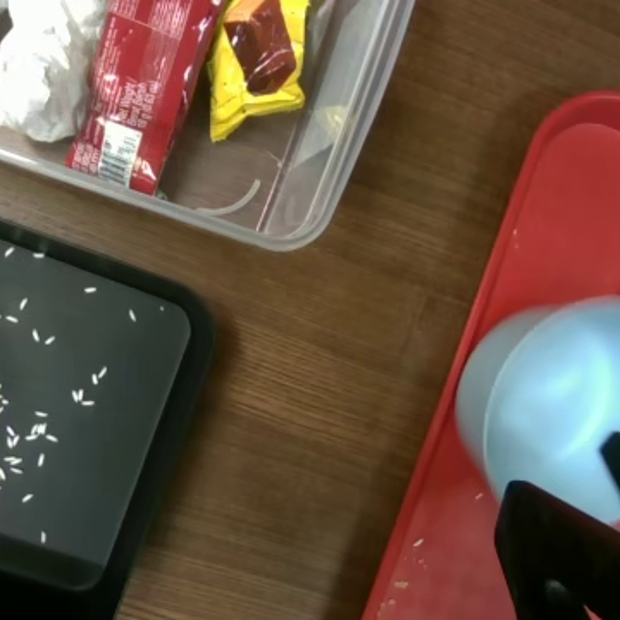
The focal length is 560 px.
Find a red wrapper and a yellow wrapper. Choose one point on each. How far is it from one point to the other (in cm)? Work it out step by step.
Red wrapper: at (159, 31), depth: about 24.9 cm
Yellow wrapper: at (255, 92), depth: about 27.4 cm
Offset in the image plane: about 4.8 cm
Depth offset = 27.4 - 24.9 = 2.5 cm
Straight-line distance = sqrt(offset in the image plane^2 + depth offset^2) = sqrt(4.8^2 + 2.5^2) = 5.4 cm
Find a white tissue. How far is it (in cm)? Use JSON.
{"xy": [33, 92], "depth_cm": 24.0}
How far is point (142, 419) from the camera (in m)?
0.298
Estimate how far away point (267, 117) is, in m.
0.303
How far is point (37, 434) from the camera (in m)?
0.292
